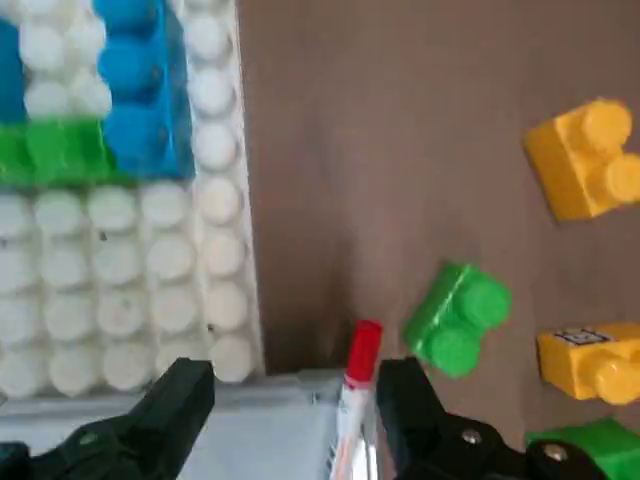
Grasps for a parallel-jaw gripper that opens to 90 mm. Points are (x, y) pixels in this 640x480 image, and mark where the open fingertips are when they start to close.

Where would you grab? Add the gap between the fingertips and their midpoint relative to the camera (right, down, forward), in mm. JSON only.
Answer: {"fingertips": [[422, 372], [476, 252]], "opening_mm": 81, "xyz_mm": [78, 43, 238]}

